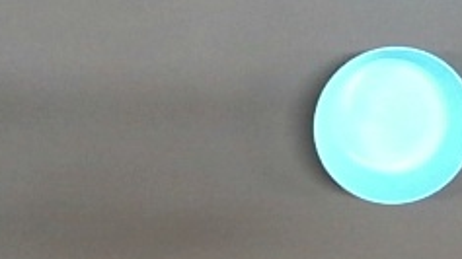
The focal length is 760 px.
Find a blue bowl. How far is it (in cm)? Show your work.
Position in the image: (394, 113)
Edge pixels: (394, 47), (394, 203)
Size in the image = 203 - 47 = 156 px
True size ≈ 12.1 cm
Depth = focal length · true size / size in the image = 760 · 12.1 / 156 = 58.9 cm
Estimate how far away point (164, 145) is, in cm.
62.8
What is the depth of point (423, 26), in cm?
58.7
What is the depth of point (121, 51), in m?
0.61
